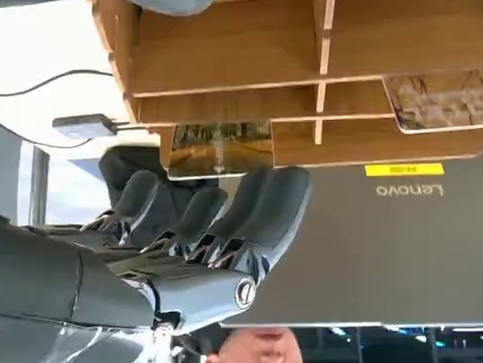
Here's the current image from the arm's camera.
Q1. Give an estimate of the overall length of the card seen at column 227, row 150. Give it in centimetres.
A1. Approximately 5.3 centimetres.

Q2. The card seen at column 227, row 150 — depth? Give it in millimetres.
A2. Approximately 223 millimetres.

